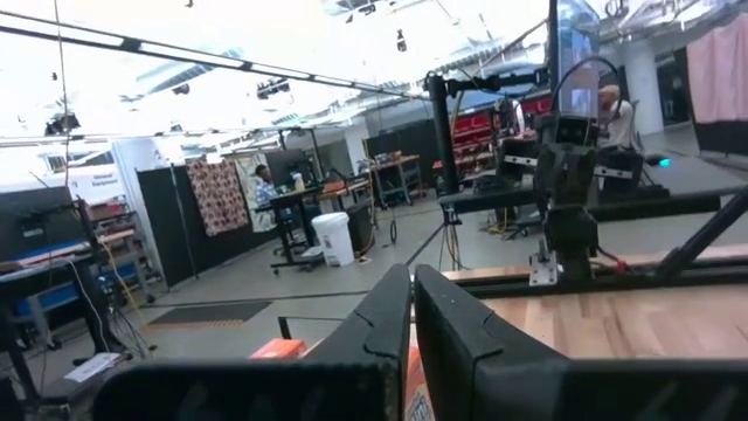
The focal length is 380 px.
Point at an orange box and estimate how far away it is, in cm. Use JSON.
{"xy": [282, 349], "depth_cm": 38.0}
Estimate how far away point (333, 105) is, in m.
5.872
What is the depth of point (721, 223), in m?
0.594
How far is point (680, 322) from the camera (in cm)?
54.0
